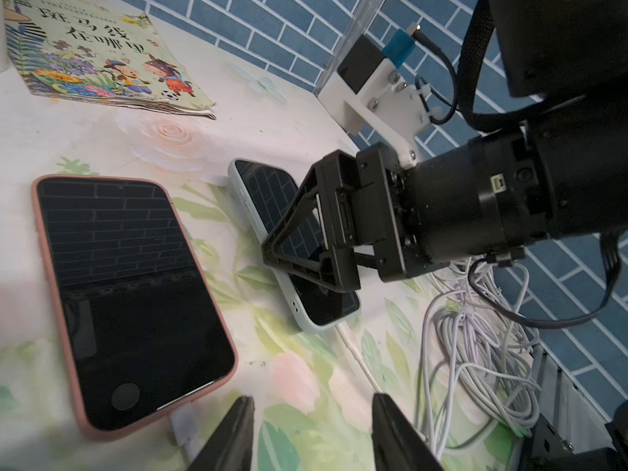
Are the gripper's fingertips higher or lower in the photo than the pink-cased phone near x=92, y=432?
higher
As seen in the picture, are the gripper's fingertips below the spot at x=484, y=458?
no
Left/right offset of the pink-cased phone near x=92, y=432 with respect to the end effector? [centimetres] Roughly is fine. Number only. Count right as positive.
-9
